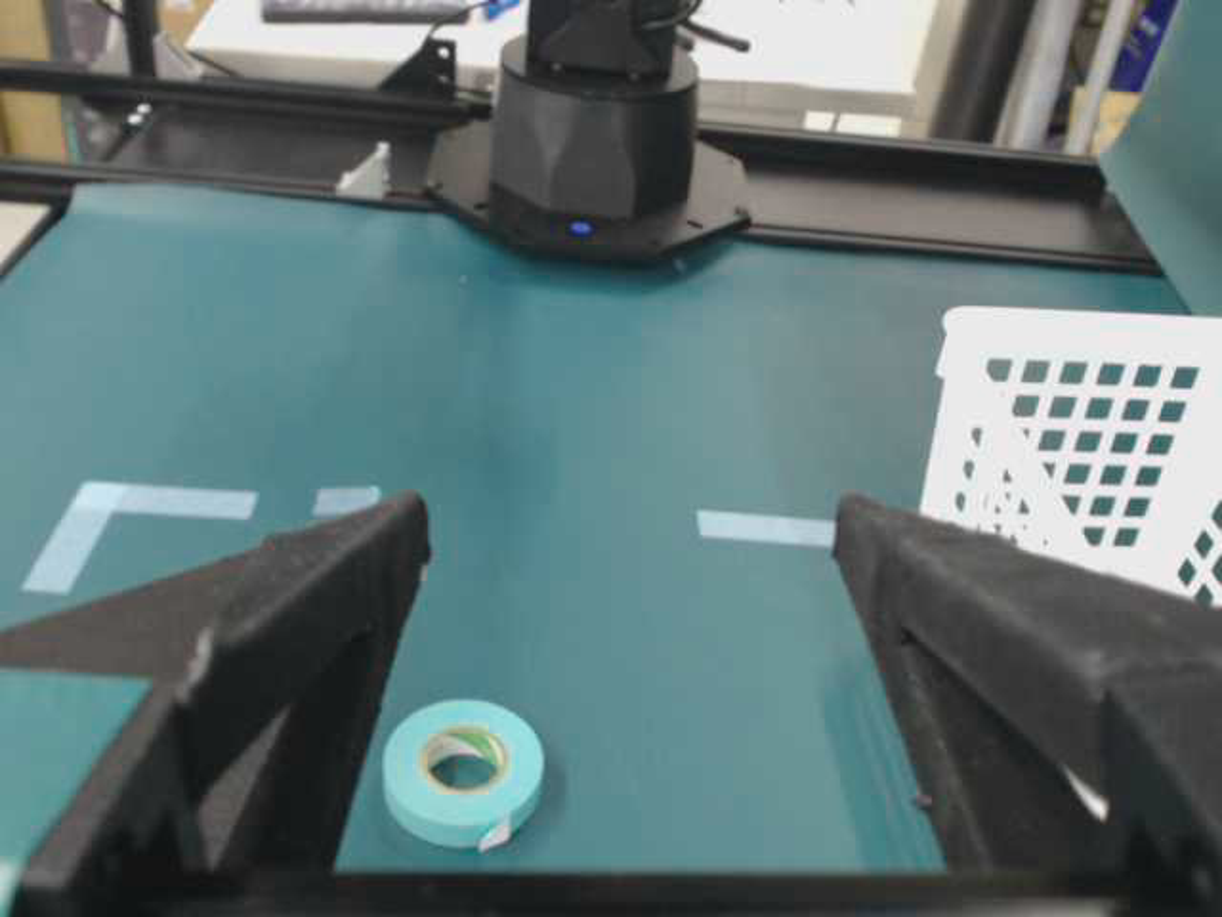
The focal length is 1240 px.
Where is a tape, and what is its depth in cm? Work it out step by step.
Pixel: (482, 816)
Edge pixels: (382, 765), (541, 783)
Apparent size = sqrt((541 - 382)^2 + (783 - 765)^2) = 160 px
Physical size ≈ 5.3 cm
Depth = focal length * physical size / apparent size = 1240 * 5.3 / 160 = 41.1 cm
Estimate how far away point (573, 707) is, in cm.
45.4
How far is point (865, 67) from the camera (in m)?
1.25
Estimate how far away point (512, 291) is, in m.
0.70
